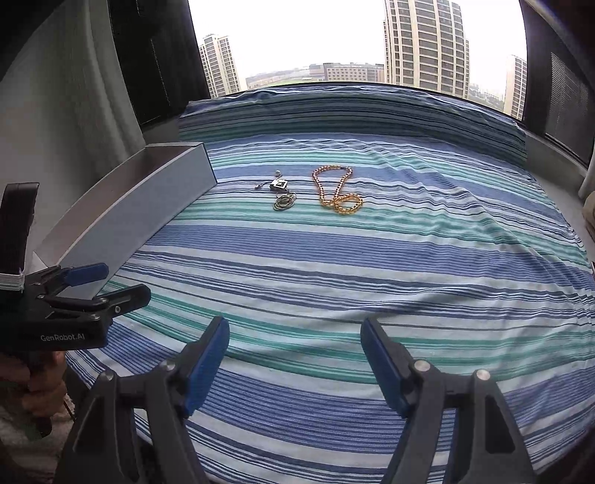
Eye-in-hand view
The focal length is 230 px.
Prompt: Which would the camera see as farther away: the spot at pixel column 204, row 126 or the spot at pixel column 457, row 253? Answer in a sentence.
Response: The spot at pixel column 204, row 126 is the more distant one.

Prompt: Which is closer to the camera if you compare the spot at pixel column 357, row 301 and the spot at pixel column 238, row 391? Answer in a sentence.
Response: The spot at pixel column 238, row 391 sits closer.

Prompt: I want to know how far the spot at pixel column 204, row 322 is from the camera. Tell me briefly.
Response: Looks like 241 millimetres.

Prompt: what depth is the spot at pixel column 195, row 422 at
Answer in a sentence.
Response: The depth is 164 millimetres.

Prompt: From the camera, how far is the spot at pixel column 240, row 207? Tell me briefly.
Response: 379 millimetres from the camera.

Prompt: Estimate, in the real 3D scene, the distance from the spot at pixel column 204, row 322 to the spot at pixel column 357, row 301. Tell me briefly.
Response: Straight line: 174 millimetres.

